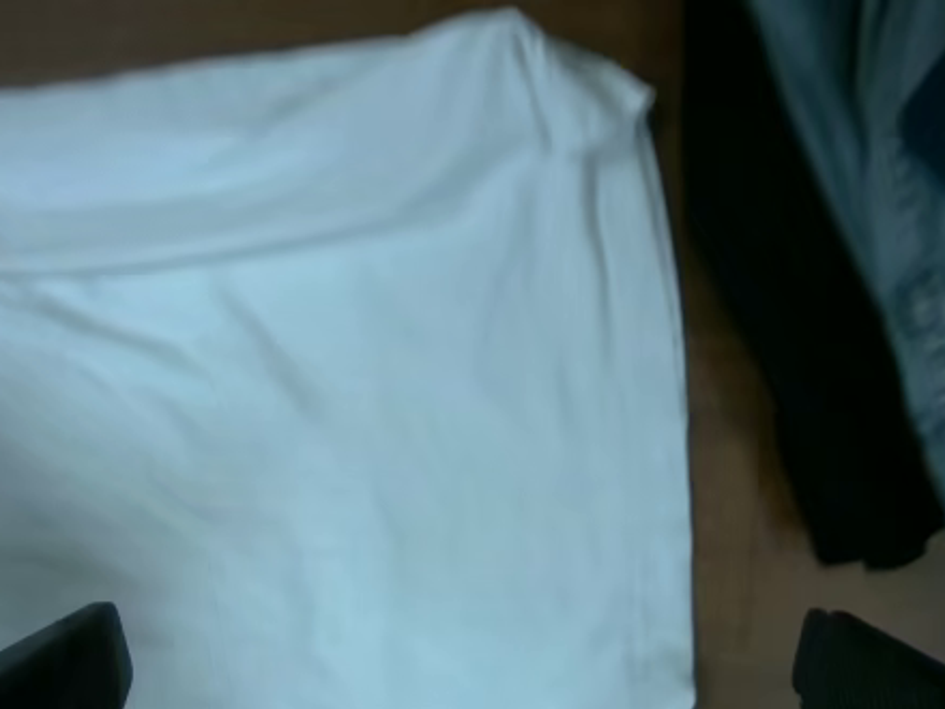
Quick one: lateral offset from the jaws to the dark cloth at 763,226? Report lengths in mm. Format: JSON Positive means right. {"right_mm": 116}
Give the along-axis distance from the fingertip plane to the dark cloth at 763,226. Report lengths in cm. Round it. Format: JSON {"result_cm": 22}
